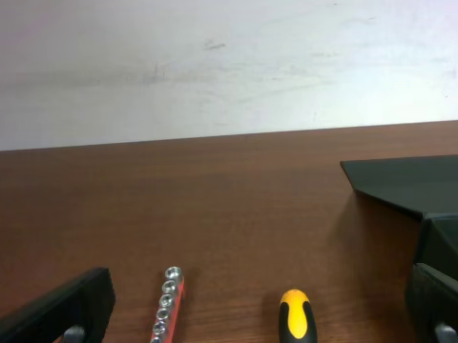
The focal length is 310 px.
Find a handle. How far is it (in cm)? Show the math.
Pixel: (297, 323)
Endpoints: (279, 316), (313, 316)
Span in the image = 313 - 279 = 34 px
Actual span ≈ 2.6 cm
Depth = focal length · actual span / span in the image = 310 · 2.6 / 34 = 23.7 cm
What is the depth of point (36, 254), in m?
0.344
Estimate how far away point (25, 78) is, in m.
0.525
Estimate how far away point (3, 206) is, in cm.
42.9
